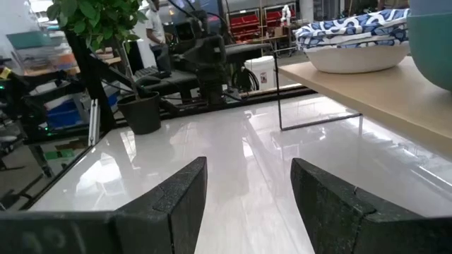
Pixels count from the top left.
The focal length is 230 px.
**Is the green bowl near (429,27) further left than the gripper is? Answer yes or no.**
No.

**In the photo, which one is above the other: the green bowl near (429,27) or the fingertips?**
The green bowl near (429,27).

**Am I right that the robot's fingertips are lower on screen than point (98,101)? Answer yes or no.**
Yes.

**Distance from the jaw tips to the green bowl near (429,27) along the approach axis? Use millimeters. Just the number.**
108

